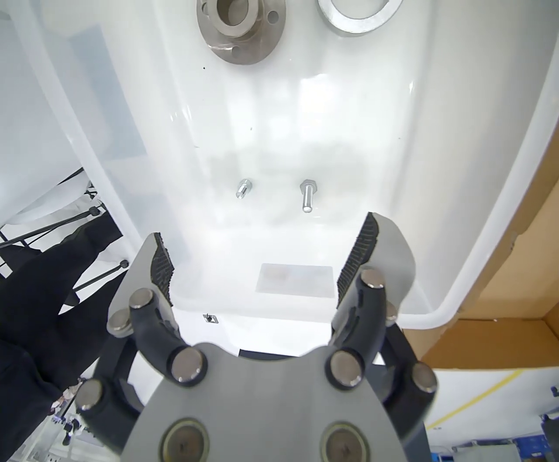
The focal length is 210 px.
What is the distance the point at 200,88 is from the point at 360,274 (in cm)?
16.8

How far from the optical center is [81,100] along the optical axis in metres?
0.096

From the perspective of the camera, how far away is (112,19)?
0.134 metres

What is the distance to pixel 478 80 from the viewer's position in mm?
123

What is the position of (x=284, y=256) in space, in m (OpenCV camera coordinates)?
(0.017, 0.040, 0.247)

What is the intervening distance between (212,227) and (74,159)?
0.586 ft

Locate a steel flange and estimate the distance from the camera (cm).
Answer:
(241, 28), 11.3 cm

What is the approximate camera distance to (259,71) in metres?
0.144

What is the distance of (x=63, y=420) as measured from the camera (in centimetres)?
380.8

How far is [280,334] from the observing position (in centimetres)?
35.2

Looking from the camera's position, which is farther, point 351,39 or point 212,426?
point 351,39

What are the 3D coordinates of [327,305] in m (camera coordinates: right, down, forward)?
(0.041, 0.060, 0.148)

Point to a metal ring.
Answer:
[361, 12]

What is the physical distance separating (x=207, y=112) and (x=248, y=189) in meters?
0.072

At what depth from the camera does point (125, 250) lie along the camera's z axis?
4.627 ft

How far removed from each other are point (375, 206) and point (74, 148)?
0.702 feet

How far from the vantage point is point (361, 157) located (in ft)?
0.551

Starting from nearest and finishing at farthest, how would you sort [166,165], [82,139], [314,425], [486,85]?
[314,425] < [82,139] < [486,85] < [166,165]

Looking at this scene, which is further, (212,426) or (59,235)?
(59,235)
